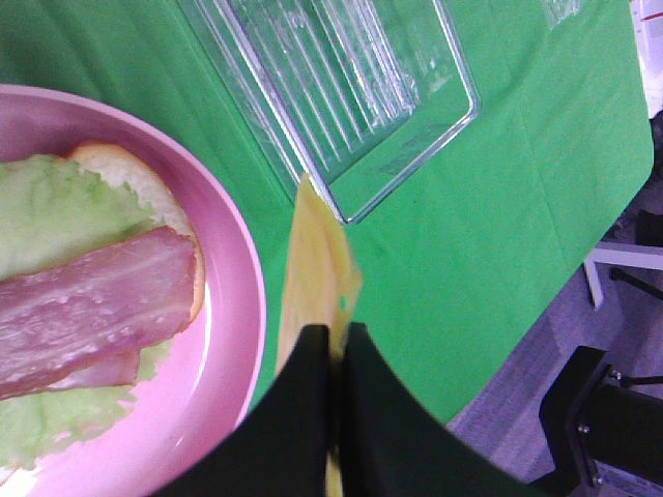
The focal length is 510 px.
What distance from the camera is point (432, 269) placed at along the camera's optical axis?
0.378 m

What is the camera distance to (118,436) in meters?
0.241

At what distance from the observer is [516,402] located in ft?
5.082

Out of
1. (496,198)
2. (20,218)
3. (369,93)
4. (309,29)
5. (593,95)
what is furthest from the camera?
(593,95)

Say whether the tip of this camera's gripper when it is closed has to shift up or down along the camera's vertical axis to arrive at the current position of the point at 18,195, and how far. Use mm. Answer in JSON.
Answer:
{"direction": "up", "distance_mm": 43}

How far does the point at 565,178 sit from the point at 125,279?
0.409 meters

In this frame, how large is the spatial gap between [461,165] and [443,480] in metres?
0.348

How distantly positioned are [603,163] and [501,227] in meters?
0.177

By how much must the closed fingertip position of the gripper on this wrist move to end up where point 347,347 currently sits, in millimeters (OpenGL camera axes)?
(4, 7, 18)

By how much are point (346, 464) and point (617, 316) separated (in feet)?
7.544

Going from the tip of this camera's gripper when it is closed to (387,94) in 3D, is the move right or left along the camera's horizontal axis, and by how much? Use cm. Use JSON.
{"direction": "right", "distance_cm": 3.8}

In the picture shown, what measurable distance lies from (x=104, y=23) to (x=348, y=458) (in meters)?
0.222

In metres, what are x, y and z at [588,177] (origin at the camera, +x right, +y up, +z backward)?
(0.255, 0.047, -0.507)

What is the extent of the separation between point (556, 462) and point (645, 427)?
0.093 m

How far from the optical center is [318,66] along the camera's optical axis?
0.303m

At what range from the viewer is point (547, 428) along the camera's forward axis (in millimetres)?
472

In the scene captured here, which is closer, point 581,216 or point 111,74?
point 111,74

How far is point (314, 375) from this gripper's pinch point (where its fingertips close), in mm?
29

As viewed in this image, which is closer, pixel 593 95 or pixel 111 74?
pixel 111 74

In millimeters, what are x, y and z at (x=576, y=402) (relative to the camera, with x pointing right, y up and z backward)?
(218, -156, -455)

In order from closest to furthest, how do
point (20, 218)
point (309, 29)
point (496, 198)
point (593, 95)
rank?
point (20, 218), point (309, 29), point (496, 198), point (593, 95)

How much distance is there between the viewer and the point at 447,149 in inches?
14.86

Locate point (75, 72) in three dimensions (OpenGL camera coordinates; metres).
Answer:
(-0.112, 0.067, -0.227)

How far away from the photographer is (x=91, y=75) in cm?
23.1

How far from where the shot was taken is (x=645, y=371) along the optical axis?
226.0 cm

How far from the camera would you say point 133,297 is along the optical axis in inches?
8.51
